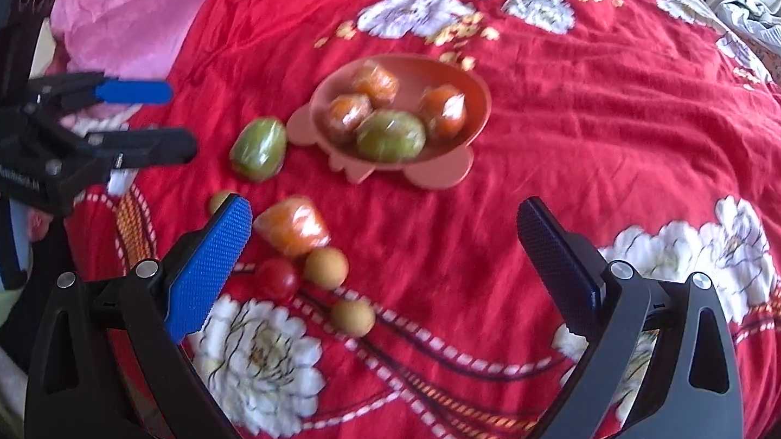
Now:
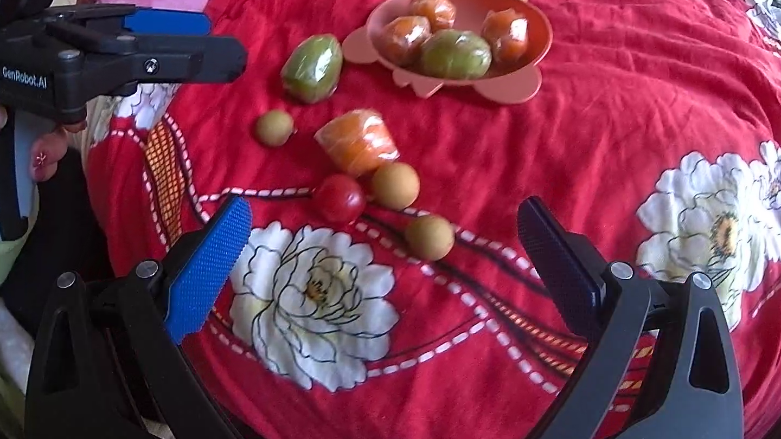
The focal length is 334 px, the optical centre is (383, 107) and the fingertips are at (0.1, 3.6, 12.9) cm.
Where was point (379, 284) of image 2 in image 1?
[309, 355]
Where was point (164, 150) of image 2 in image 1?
[132, 220]
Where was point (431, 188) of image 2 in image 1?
[359, 271]
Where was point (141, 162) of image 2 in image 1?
[113, 229]
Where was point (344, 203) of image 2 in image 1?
[282, 283]
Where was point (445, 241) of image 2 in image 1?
[367, 320]
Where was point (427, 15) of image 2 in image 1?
[366, 92]
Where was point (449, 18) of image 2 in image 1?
[390, 93]
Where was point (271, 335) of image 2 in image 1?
[224, 389]
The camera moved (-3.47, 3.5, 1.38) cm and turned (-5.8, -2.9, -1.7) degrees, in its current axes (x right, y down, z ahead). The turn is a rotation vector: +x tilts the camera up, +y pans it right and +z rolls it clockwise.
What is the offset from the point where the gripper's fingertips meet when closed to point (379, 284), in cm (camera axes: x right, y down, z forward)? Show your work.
Same point in image 1: (309, 355)
Lens distortion: too large to triangulate
Depth by eye ≈ 14.3 cm
Right of the camera ≈ -0.2 cm
Down from the camera ≈ 8.5 cm
Offset = (right, down, depth) − fingertips = (-0.2, 8.5, 14.3) − (0.1, 3.6, 12.9) = (-0.3, 4.9, 1.4) cm
Between the fingers? no
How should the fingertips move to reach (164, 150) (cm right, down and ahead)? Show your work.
Same point in image 1: (132, 220)
Lens distortion: too large to triangulate
Depth by eye ≈ 22.0 cm
Right of the camera ≈ -17.3 cm
Down from the camera ≈ 3.4 cm
Offset = (right, down, depth) − fingertips = (-17.3, 3.4, 22.0) − (0.1, 3.6, 12.9) = (-17.4, -0.2, 9.1) cm
Between the fingers? no
